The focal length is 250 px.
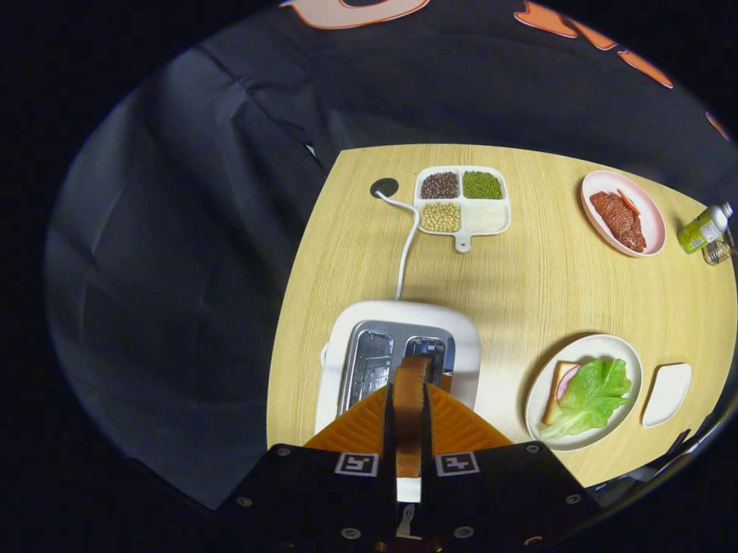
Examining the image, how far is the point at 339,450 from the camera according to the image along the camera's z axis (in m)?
0.074

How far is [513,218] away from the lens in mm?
357

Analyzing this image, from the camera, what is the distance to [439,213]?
1.271 feet

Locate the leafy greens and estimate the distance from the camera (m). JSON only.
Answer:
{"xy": [590, 395], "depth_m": 0.197}

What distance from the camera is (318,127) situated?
652 mm

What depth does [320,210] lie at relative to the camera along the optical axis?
0.496 m

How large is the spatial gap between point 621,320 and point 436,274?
322 mm

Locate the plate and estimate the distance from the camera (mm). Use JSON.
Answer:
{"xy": [621, 349], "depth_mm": 206}

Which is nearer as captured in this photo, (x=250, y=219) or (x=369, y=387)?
(x=369, y=387)

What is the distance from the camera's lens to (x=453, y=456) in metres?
0.060

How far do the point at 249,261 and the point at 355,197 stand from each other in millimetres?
458

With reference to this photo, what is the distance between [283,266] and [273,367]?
53.5 cm

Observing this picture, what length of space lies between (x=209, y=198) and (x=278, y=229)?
281mm

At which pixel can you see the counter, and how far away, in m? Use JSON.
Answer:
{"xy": [526, 284], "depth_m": 0.316}

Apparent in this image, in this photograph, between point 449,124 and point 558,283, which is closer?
point 558,283

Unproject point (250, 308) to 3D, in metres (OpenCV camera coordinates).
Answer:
(-0.376, 0.108, 0.725)

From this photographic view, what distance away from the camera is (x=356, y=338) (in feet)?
0.661

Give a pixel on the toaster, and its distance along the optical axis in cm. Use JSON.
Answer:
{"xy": [402, 346], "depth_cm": 18.4}

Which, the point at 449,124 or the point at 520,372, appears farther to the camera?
the point at 449,124

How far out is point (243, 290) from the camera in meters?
0.710

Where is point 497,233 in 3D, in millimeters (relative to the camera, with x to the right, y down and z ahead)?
(192, -77, 340)
